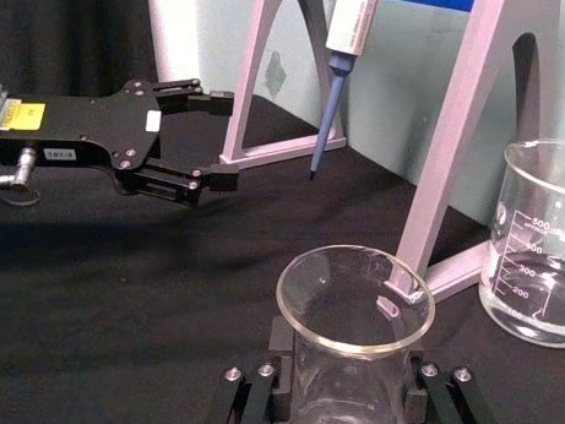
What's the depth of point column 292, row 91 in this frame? It's roughly 72.4 cm from the lens.
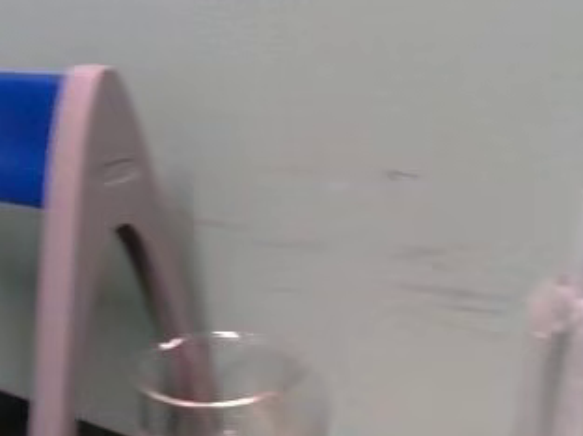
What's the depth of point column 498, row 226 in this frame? It's roughly 36.3 cm from the lens.
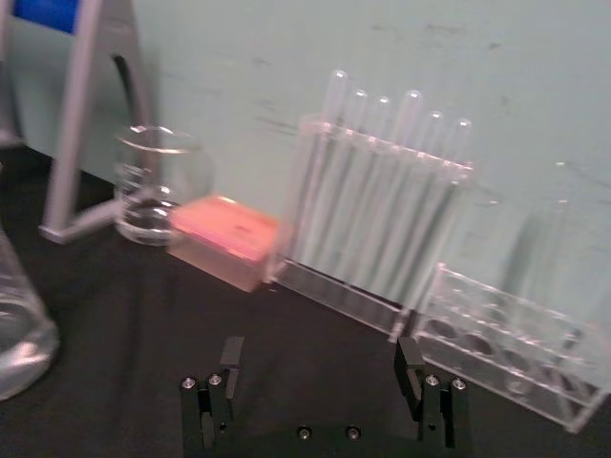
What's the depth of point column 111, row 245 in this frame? It's roughly 41.6 cm from the lens.
